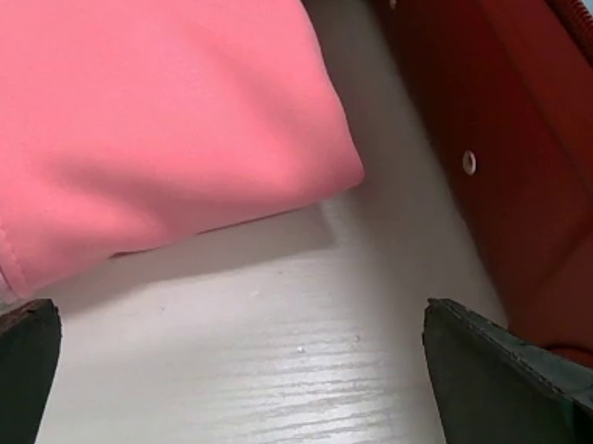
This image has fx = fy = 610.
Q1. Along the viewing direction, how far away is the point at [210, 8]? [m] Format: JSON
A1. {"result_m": 0.245}

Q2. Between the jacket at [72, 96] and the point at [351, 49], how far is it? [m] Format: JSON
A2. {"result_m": 0.162}

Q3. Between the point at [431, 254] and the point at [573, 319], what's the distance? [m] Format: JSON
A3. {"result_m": 0.078}

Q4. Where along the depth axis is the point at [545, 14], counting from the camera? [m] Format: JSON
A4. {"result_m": 0.173}

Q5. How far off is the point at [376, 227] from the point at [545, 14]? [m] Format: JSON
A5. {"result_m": 0.114}

